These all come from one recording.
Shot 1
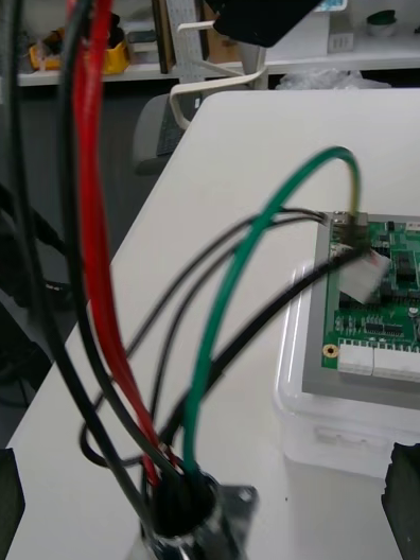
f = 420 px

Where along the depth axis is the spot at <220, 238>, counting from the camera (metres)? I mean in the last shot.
0.55 metres
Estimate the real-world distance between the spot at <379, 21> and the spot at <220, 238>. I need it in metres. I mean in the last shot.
2.39 metres
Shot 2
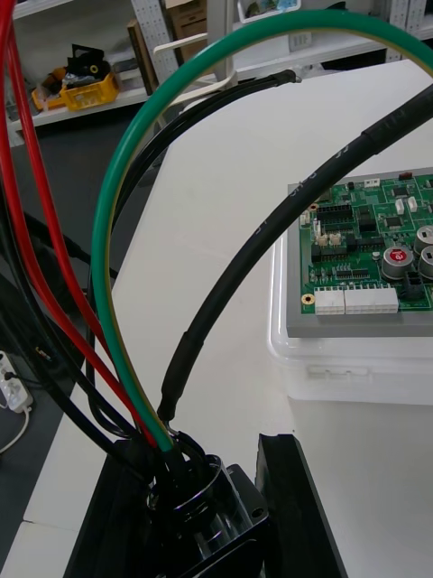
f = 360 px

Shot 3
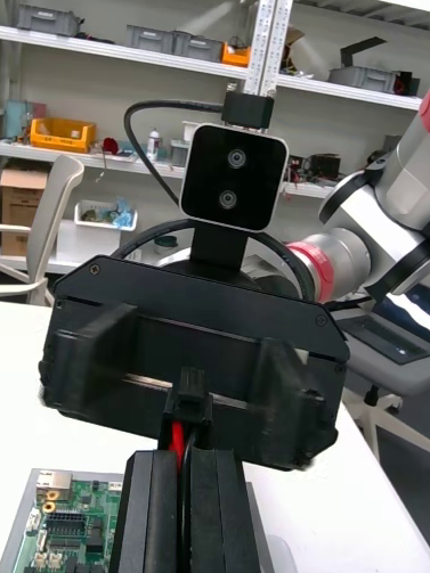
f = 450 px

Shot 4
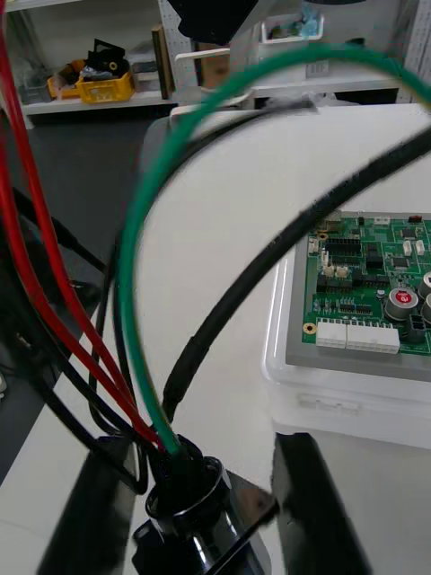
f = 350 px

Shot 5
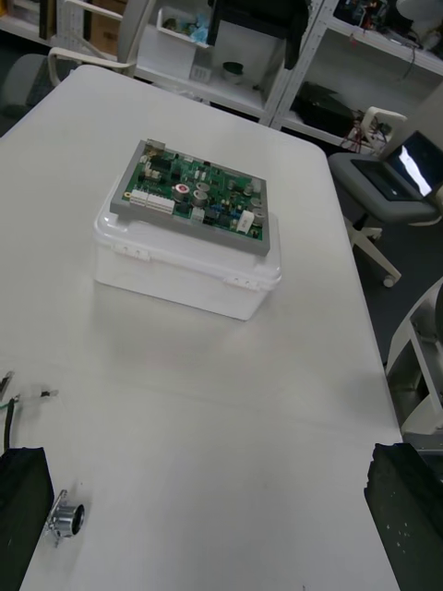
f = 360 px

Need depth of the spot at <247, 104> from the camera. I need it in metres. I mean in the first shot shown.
0.85 metres
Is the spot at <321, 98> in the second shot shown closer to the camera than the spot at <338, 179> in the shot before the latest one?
no
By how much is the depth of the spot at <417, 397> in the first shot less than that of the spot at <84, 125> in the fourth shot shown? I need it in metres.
2.65 metres
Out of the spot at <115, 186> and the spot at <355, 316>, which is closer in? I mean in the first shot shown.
the spot at <355, 316>
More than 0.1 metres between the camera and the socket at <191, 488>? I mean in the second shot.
no
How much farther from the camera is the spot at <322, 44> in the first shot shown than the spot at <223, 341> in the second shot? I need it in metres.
1.78 metres
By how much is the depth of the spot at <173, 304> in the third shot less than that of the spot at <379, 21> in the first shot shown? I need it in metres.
2.09 metres
